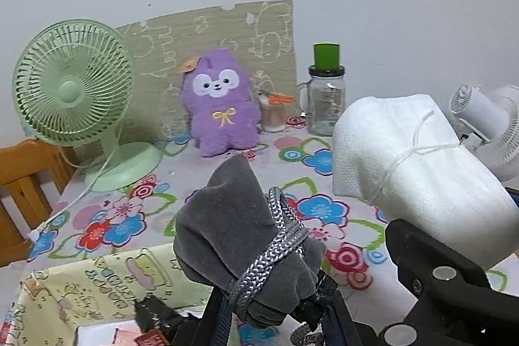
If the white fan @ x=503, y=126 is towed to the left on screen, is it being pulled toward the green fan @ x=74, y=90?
Yes

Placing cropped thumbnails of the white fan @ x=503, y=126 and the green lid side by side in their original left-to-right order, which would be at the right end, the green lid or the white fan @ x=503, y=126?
The white fan

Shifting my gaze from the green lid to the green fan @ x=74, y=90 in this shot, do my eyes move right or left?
Left

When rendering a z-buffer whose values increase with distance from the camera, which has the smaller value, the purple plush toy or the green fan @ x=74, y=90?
The green fan

